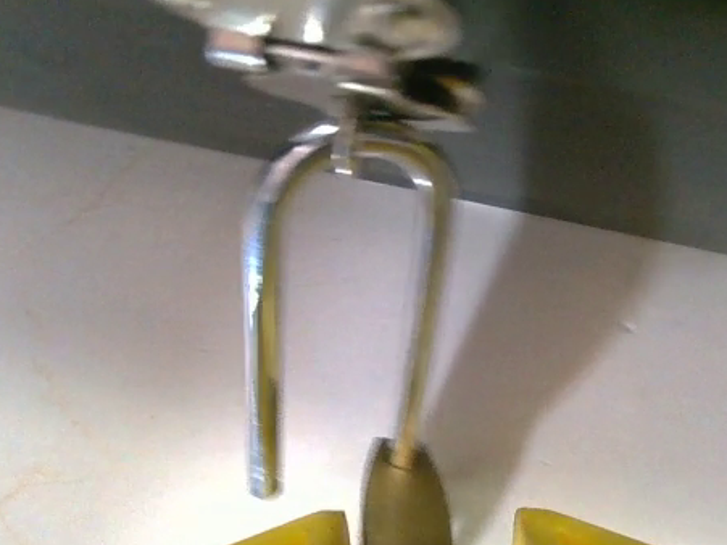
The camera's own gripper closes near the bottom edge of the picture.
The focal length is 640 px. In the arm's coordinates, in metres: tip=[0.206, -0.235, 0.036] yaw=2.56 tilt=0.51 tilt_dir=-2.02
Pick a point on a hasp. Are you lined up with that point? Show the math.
Hasp: pixel (307, 10)
Spot straight below the gripper: (428, 543)
Gap right in the image ≈ -0.004 m
Gap up in the image ≈ 0.054 m
Image right, in the arm's axes = (cos(yaw), sin(yaw)) = (cos(2.56), sin(2.56)) = (-0.836, 0.549)
Image up, in the arm's axes = (-sin(yaw), cos(yaw)) = (-0.549, -0.836)
Move = gap right × image right + gap up × image up = -0.004 × (-0.836, 0.549) + 0.054 × (-0.549, -0.836) = (-0.026, -0.047) m
Target = tip + move = (0.206, -0.235) + (-0.026, -0.047) = (0.180, -0.282) m
Length of the move = √((-0.026)² + (-0.047)²) = 0.054 m
Lined up (within 0.02 m)? 0.054 ≥ 0.02, so no
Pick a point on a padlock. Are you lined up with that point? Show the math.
Padlock: pixel (405, 540)
Spot straight below the gripper: (428, 543)
Gap right in the image ≈ -0.004 m
Gap up in the image ≈ 0.000 m
Image right, in the arm's axes = (cos(yaw), sin(yaw)) = (cos(2.56), sin(2.56)) = (-0.836, 0.549)
Image up, in the arm's axes = (-sin(yaw), cos(yaw)) = (-0.549, -0.836)
Move = gap right × image right + gap up × image up = -0.004 × (-0.836, 0.549) + 0.000 × (-0.549, -0.836) = (0.003, -0.002) m
Target = tip + move = (0.206, -0.235) + (0.003, -0.002) = (0.209, -0.237) m
Length of the move = √(0.003² + (-0.002)²) = 0.004 m
Lined up (within 0.02 m)? 0.004 < 0.02, so yes
